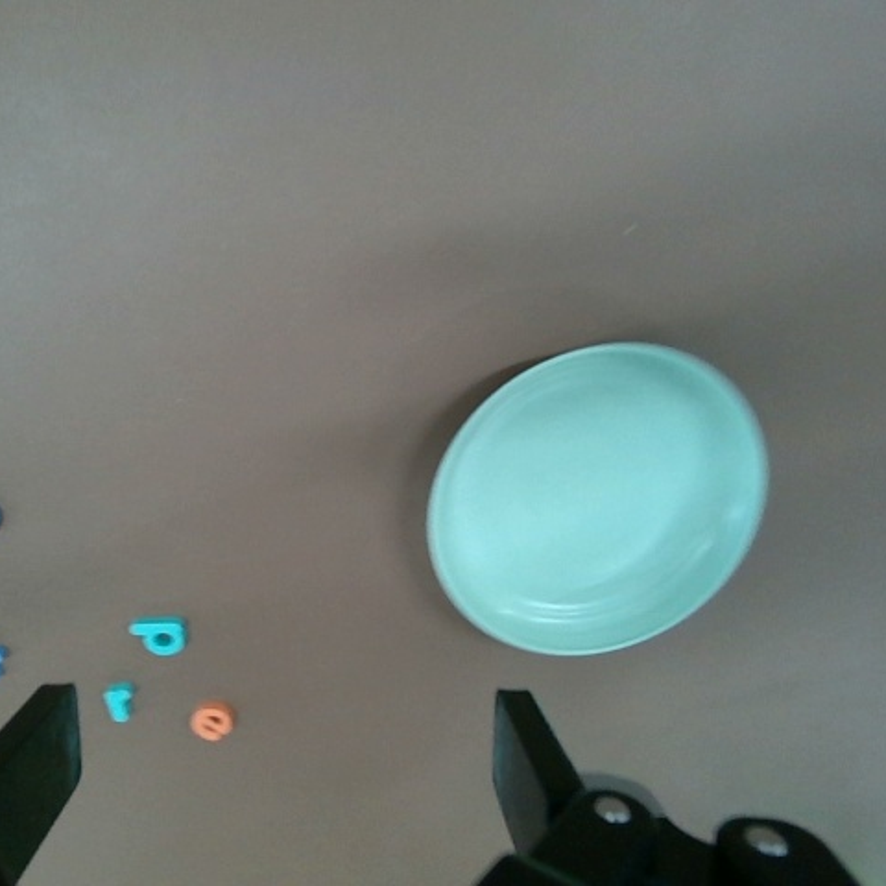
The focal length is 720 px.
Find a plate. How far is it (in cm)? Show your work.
Pixel: (600, 490)
Edge pixels: (439, 579), (756, 420)
Size in pixels = sqrt((756 - 439)^2 + (579 - 420)^2) = 355 px
Actual size: about 20.1 cm
Depth = focal length * actual size / size in pixels = 720 * 20.1 / 355 = 40.8 cm
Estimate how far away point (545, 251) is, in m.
0.386
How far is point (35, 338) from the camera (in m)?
0.392
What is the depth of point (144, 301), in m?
0.387
